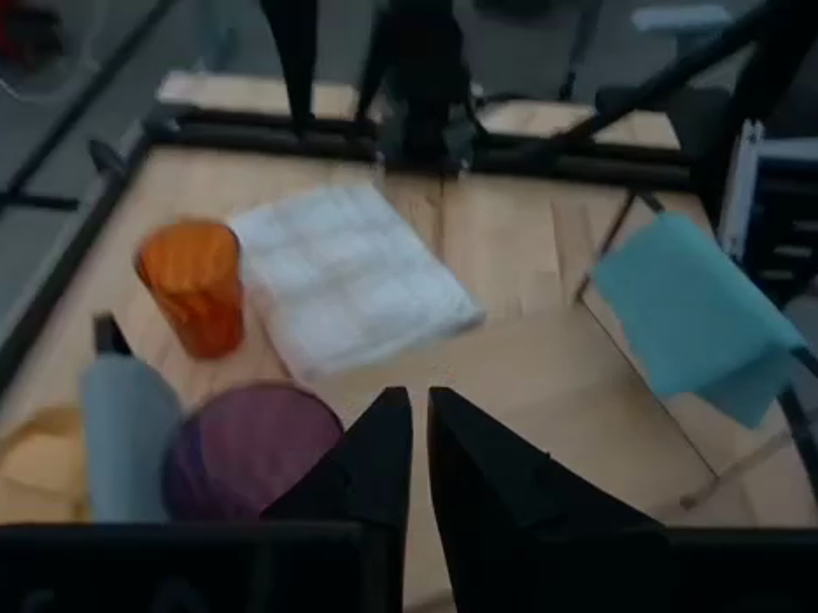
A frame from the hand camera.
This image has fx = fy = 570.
Query: How much reach is still needed along the approach axis to get level with the tumbler at pixel (253, 450) (centimeters)?
Result: 14.3 cm
Query: Should the TCP slide left or right to align with the tumbler at pixel (253, 450)?
Result: left
Query: Vertical misalignment, gripper frame, to the tumbler at pixel (253, 450): how much and which way (centimeters)?
Result: 9.9 cm down
